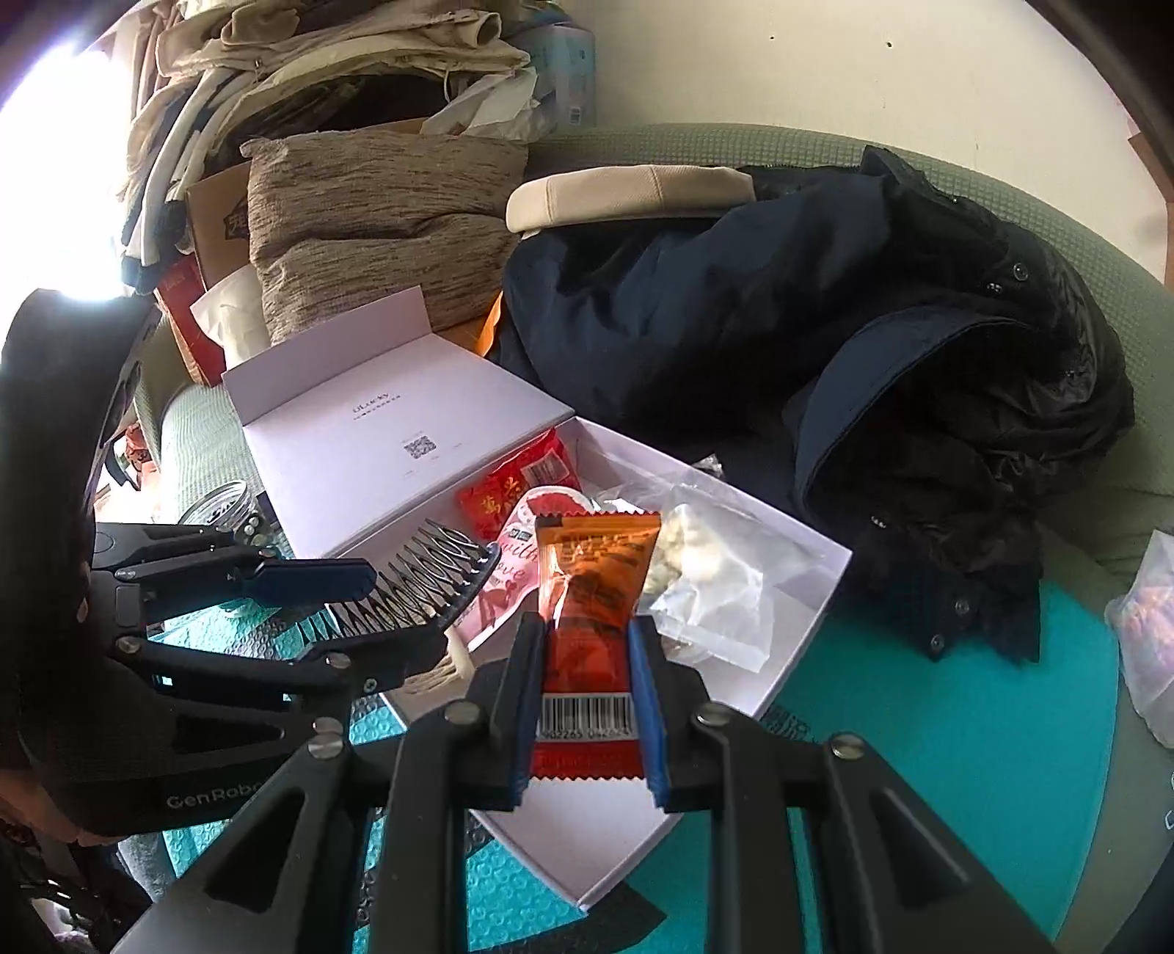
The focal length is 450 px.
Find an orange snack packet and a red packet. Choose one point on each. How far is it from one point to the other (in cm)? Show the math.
Orange snack packet: at (593, 561), depth ≈ 12.5 cm
Red packet: at (544, 461), depth ≈ 30.3 cm
Offset in the image plane ≈ 5.4 cm
Depth offset = 30.3 − 12.5 = 17.8 cm
Distance = √(offset in the image plane² + depth offset²) = √(5.4² + 17.8²) = 18.6 cm
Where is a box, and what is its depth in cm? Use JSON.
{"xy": [336, 402], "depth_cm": 35.0}
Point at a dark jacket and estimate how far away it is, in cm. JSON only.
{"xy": [894, 365], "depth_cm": 17.7}
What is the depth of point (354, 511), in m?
0.26
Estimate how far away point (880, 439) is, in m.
0.23
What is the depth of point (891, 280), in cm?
19.8
